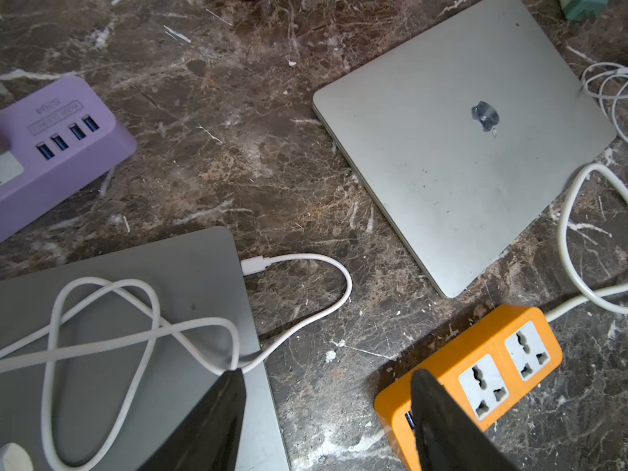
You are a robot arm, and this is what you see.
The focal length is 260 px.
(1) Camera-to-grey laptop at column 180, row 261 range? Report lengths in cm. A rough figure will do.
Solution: 19 centimetres.
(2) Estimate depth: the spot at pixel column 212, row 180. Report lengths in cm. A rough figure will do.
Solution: 22 centimetres.
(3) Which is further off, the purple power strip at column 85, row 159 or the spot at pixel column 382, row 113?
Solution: The spot at pixel column 382, row 113.
